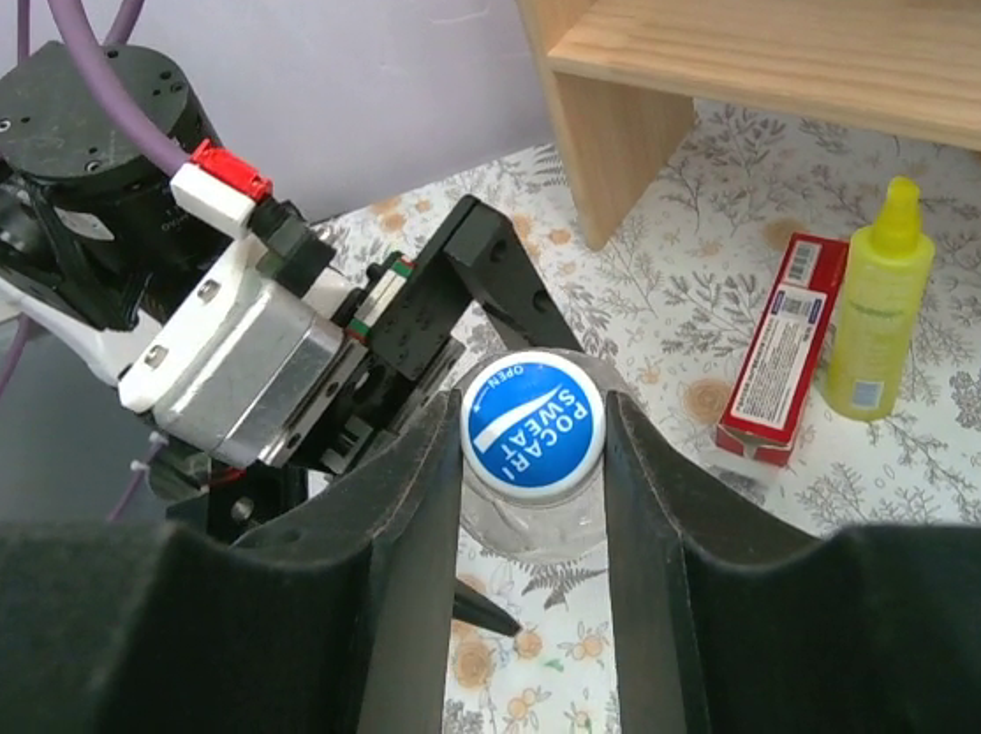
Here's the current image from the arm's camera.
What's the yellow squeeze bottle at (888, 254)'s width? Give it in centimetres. About 4.3 cm
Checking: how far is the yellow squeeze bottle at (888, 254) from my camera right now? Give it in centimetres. About 37.2 cm
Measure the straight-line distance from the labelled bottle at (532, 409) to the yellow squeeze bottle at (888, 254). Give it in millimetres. About 316 mm
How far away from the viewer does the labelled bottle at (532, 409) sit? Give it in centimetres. About 12.4 cm
